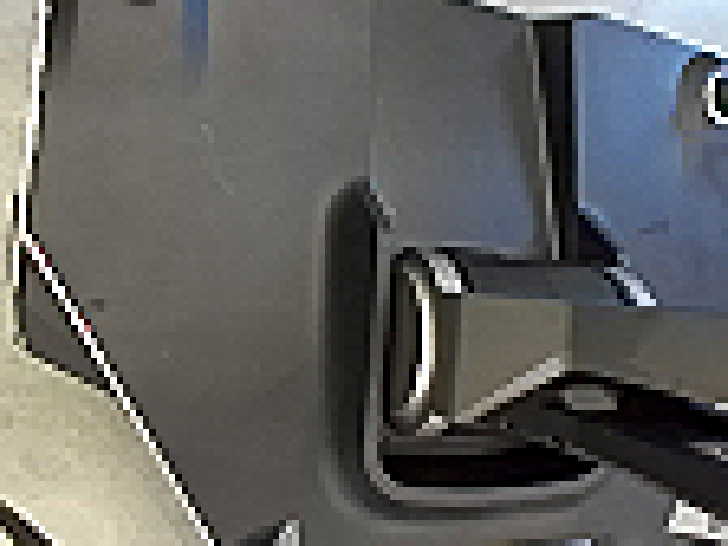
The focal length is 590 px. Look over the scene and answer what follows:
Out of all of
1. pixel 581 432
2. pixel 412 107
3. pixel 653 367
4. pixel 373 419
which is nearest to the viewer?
pixel 653 367

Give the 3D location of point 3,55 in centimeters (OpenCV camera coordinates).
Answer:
(-38.1, -23.1, 63.7)

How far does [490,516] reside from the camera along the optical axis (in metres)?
0.44

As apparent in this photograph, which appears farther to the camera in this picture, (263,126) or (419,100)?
(419,100)

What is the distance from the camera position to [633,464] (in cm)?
27.6

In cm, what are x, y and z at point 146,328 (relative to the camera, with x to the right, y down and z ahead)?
(-13.7, 3.5, 37.5)

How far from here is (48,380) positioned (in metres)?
0.66

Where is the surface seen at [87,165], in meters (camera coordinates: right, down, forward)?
(-0.176, -0.068, 0.381)

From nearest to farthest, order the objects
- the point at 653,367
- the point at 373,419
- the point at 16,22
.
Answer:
the point at 653,367 → the point at 373,419 → the point at 16,22

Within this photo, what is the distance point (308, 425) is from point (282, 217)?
0.471 feet

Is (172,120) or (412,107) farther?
(412,107)

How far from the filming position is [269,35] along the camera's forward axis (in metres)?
0.43

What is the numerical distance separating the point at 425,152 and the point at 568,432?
280 millimetres

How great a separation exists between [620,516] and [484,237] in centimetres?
26.4

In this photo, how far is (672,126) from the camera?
562 millimetres

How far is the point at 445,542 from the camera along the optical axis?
1.384 feet

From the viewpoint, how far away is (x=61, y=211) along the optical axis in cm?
37.3

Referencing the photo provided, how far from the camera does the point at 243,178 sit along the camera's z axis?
409mm

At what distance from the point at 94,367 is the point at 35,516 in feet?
1.19

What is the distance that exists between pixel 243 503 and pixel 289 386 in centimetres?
7.9

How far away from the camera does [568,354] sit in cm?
26.9

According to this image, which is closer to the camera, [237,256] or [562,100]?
[237,256]

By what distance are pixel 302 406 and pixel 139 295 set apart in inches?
5.01
